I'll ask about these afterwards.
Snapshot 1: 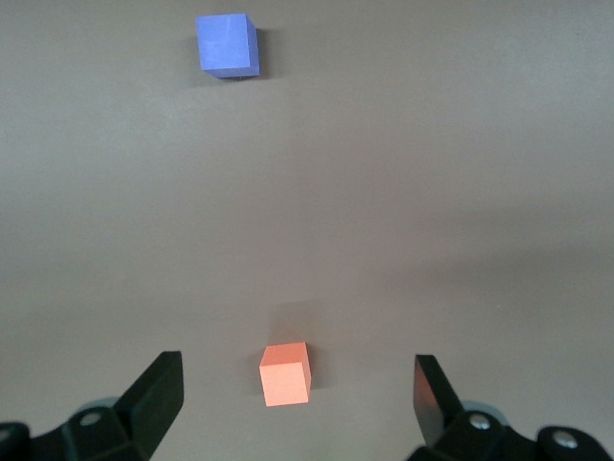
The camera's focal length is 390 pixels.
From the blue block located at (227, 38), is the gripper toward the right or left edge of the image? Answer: right
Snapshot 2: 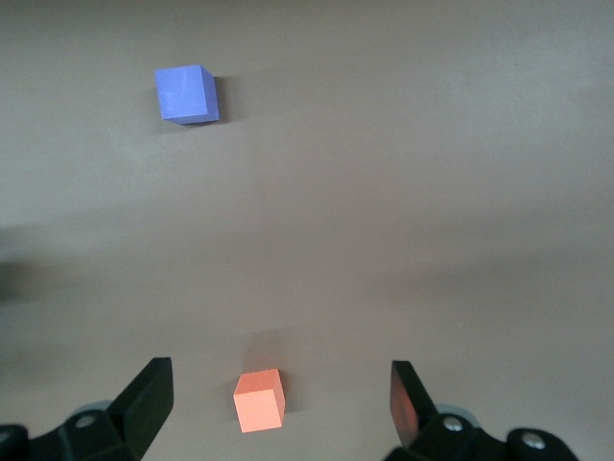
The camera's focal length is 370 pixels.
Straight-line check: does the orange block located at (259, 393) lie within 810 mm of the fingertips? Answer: yes
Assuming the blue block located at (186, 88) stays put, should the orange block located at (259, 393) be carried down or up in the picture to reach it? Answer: up
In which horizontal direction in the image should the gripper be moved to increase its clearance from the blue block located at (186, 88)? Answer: right
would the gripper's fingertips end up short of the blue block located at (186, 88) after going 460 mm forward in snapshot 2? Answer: no
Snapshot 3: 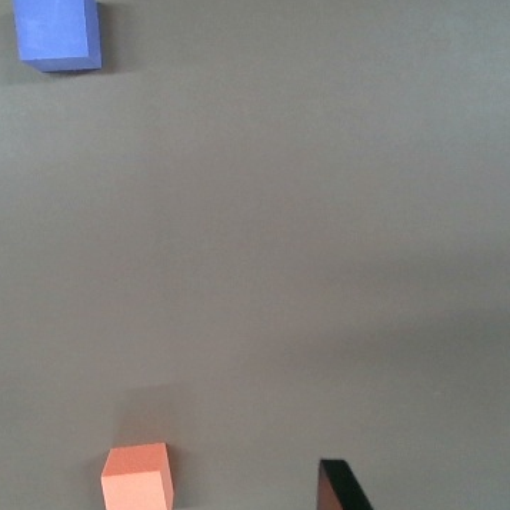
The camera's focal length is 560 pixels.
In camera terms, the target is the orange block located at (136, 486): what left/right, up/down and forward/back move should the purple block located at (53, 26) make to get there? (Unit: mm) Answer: right 60 mm; down 417 mm; forward 86 mm
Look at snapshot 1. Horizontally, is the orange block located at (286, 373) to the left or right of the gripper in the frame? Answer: left
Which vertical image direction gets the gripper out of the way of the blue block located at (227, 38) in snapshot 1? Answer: down
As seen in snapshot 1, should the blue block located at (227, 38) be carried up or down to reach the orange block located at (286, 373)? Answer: down
